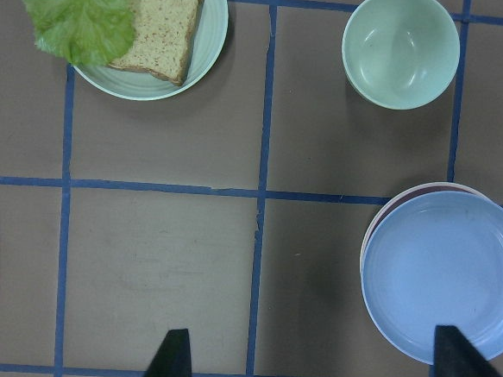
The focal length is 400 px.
1. How far would the fingers have to move in a straight line to touch the blue plate located at 449,260? Spell it out.
forty-one centimetres
2. What's the horizontal offset of the cream-white plate located at 129,85 from the tool tip in this view? Spell it out.
left: twenty centimetres
3. Given the gripper's current pointing direction, how far ahead of the fingertips is the cream-white plate located at 129,85? Spell it out.
thirty-four centimetres
